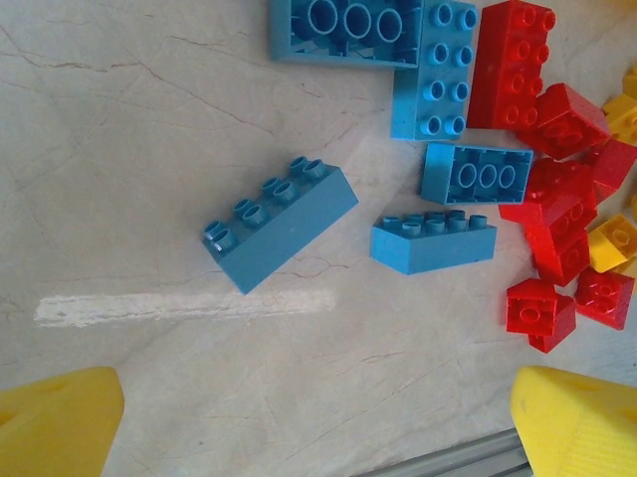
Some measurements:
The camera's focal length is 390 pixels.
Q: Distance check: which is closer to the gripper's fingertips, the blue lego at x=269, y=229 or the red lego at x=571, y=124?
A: The blue lego
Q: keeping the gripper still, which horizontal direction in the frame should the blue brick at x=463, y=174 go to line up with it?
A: Left
